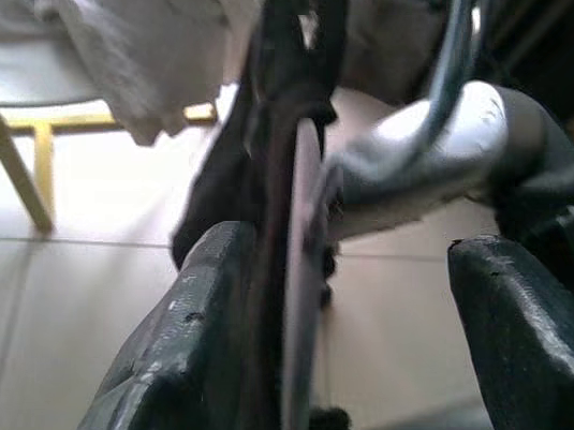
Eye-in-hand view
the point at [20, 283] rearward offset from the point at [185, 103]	27.9 cm
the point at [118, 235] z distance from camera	88.1 cm
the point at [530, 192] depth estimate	28.9 cm
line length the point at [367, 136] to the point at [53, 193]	73.7 cm
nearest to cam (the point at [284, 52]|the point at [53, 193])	The point at [284, 52]
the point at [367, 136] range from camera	36.8 cm
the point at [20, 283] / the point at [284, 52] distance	80.3 cm
